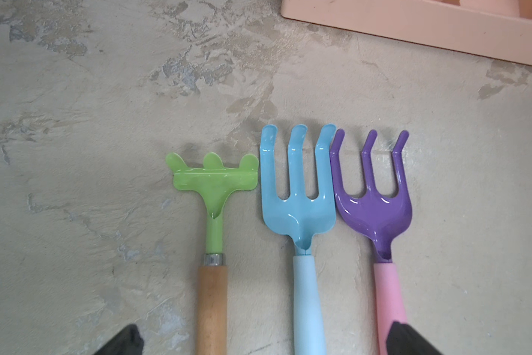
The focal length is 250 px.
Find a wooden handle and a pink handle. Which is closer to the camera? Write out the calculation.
Wooden handle: at (211, 341), depth ~ 17.6 cm
Pink handle: at (388, 299), depth ~ 19.8 cm
Comparison: 17.6 < 19.8
Closer to the camera: wooden handle
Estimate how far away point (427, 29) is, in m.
0.252
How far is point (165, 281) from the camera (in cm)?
20.1
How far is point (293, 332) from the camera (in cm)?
20.1
